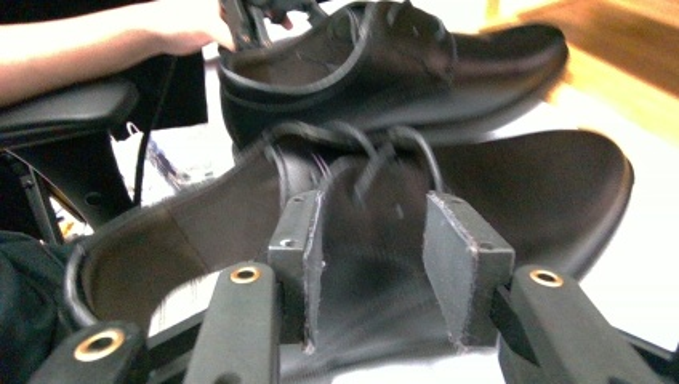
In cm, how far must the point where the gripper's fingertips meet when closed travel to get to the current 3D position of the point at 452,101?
16.9

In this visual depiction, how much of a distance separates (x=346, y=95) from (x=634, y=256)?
18.8 cm

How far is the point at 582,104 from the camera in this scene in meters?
0.279

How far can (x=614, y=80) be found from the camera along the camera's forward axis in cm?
29.1

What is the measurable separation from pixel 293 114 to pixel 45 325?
10.34 inches

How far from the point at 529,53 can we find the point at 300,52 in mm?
176

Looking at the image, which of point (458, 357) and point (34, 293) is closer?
point (458, 357)

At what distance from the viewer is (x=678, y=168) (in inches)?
8.79

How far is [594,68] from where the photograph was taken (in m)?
0.307

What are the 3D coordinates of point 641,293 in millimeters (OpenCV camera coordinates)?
(157, 53, 180)

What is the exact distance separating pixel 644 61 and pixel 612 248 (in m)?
0.209

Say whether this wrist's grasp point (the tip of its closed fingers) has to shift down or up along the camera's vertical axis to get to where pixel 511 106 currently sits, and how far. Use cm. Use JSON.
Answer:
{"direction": "up", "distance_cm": 7.4}

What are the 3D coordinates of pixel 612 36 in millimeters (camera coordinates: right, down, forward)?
(264, -151, 334)

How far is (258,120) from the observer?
0.217 m

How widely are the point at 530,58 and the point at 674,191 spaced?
13.0 cm

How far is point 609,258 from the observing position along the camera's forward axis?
0.194m

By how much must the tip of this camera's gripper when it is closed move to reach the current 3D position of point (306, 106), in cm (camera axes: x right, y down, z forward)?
(-2.8, -5.8, 9.8)

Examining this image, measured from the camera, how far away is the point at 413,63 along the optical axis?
221 millimetres

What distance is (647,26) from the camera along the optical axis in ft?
1.099

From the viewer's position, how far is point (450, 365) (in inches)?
6.71

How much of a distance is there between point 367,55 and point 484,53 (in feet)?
0.334

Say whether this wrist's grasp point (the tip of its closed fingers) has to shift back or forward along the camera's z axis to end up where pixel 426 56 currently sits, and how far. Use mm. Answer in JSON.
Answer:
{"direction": "forward", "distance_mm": 112}

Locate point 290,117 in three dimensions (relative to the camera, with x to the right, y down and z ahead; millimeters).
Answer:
(-30, -46, 215)

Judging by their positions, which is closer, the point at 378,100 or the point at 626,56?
the point at 378,100

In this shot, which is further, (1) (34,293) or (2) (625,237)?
(1) (34,293)
